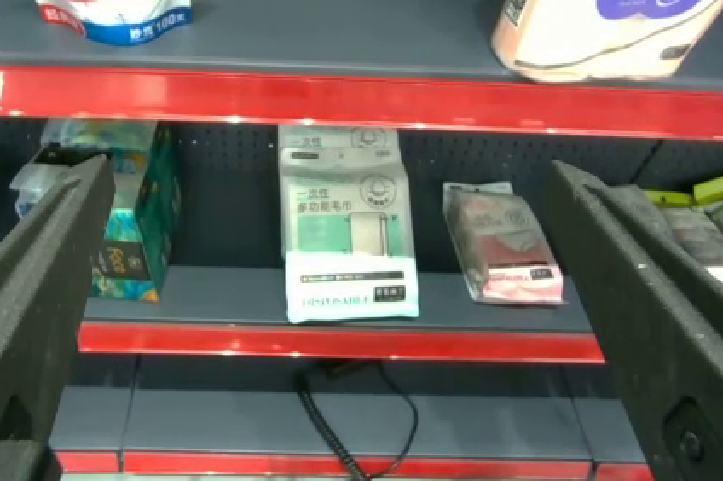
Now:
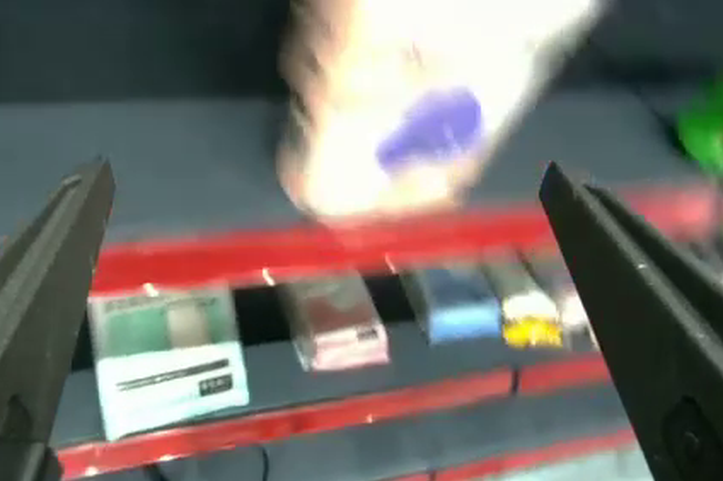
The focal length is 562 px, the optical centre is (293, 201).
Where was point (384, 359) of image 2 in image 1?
[558, 300]
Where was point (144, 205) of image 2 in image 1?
[375, 54]
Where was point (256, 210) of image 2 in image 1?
[472, 66]
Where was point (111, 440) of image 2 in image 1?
[294, 325]
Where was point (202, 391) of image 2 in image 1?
[376, 296]
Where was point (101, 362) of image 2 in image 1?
[290, 253]
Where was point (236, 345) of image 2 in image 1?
[411, 261]
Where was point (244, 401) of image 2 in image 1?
[414, 314]
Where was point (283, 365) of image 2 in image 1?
[453, 293]
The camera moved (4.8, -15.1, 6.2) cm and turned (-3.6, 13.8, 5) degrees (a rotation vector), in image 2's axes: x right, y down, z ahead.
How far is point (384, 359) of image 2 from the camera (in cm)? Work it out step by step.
Same point in image 1: (558, 300)
Lens distortion: small
Without the rotation = (558, 300) rotated by (3.6, -13.8, -5) degrees = (411, 242)
Disparity in y = 242 − 359 = -117 px
Pixels from centre = 242 − 201 = 41 px
Depth = (focal length × move down − pixels from centre × move ahead) / disparity = (562 × (-15.1) − 41 × 6.2) / (-117) = (-8486.2 − 254.2) / (-117) = -8740.4 / (-117) = 74.7 cm
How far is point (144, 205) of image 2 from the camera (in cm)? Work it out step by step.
Same point in image 1: (375, 54)
Lens distortion: small
Without the rotation = (375, 54) rotated by (3.6, -13.8, -5) degrees = (224, 15)
Disparity in y = 15 − 205 = -190 px
Pixels from centre = 15 − 201 = -186 px
Depth = (focal length × move down − pixels from centre × move ahead) / disparity = (562 × (-15.1) − (-186) × 6.2) / (-190) = (-8486.2 − (-1153.2)) / (-190) = -7333 / (-190) = 38.6 cm
